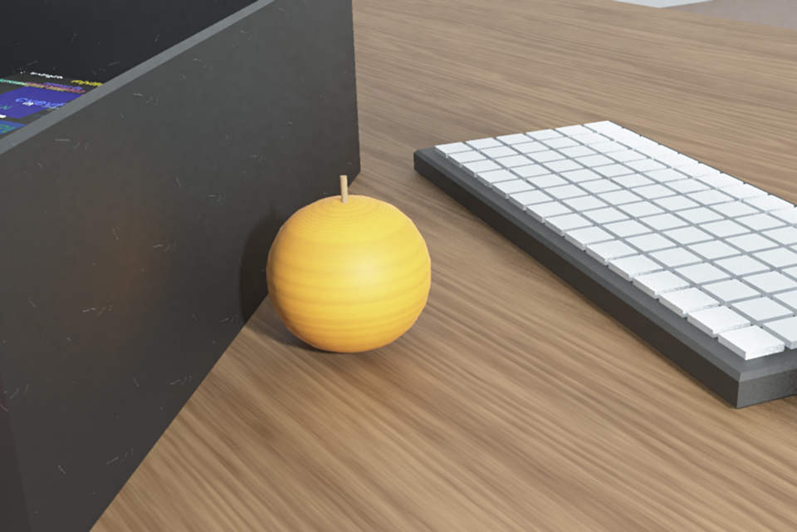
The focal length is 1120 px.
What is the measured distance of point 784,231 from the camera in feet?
1.615

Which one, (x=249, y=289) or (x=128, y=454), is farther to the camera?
(x=249, y=289)

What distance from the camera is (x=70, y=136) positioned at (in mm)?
313

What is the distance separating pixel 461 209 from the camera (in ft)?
1.916

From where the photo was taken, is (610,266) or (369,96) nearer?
(610,266)

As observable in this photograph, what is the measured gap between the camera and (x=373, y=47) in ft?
3.210

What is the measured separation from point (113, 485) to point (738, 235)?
0.948 feet

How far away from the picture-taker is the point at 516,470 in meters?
0.356

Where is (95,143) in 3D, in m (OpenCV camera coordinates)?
(-0.088, -0.036, 0.328)

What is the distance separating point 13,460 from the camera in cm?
29.3

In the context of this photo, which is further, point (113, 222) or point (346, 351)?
point (346, 351)

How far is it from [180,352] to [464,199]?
0.735ft

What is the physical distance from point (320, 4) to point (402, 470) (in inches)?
10.98

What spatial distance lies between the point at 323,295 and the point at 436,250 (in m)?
0.137

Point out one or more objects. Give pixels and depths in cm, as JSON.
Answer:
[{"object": "keyboard", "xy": [647, 243], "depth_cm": 48.5}]

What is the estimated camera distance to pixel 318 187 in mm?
564

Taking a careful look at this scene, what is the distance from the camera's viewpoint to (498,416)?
1.271ft

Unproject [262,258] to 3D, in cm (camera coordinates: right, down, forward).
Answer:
(-5.8, -0.3, 48.3)
